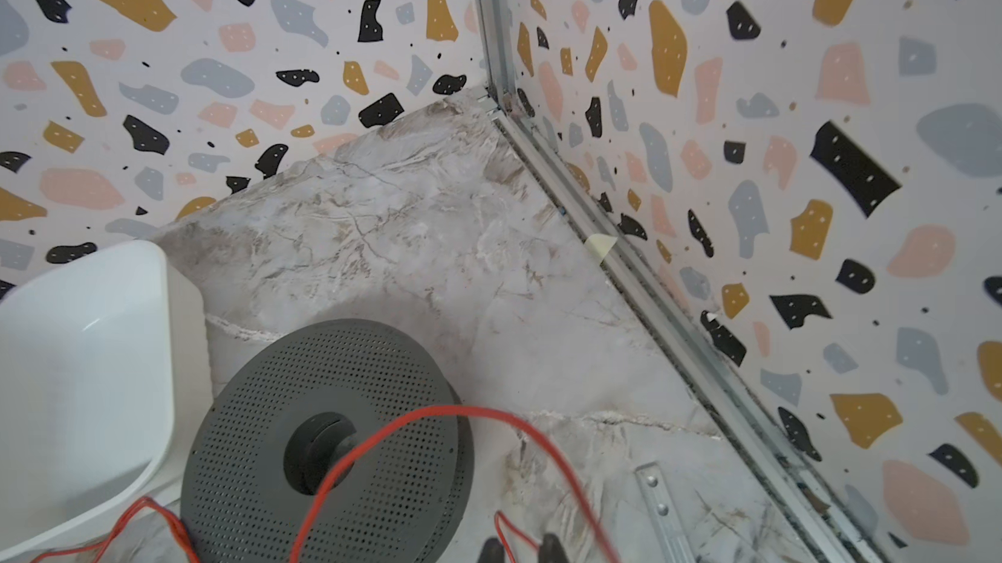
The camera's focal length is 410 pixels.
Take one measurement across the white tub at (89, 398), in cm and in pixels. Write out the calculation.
Real span ≈ 24.9 cm
Opposite edges: (61, 547), (119, 245)
Span in pixels = sqrt((119 - 61)^2 + (547 - 245)^2) = 308 px
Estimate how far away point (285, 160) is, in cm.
52.8
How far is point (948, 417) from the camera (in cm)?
24.4
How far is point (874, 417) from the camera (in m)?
0.288
